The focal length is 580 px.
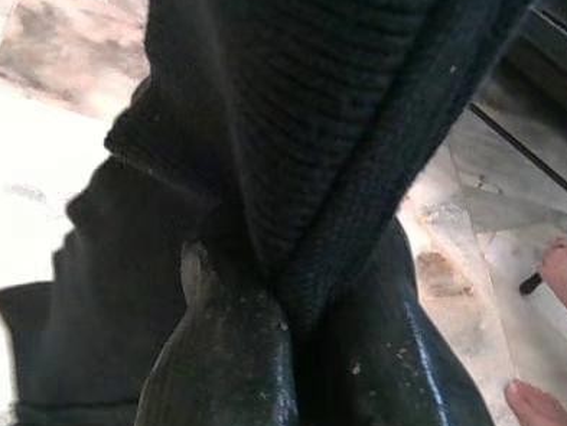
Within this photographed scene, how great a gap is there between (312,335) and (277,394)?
1.3 centimetres

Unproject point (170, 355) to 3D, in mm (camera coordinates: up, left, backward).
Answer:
(-15, 12, -61)

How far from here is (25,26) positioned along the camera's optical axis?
1.097m

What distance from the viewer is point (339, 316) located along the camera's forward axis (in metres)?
0.066

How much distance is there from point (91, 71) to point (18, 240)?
0.399 meters

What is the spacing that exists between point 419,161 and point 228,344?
0.027 meters

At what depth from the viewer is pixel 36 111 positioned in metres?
0.984

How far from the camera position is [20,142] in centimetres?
93.7

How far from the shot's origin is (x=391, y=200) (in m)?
0.062

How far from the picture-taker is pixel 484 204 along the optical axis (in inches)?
48.68

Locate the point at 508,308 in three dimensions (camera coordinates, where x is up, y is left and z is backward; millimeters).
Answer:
(-177, -414, -1092)

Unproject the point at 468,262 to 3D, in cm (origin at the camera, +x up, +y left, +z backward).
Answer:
(-9.5, -35.2, -112.8)

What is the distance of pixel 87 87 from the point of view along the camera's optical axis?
1055mm

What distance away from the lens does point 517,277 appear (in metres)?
1.145

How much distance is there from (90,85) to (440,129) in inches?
43.05

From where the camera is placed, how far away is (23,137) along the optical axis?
943 millimetres
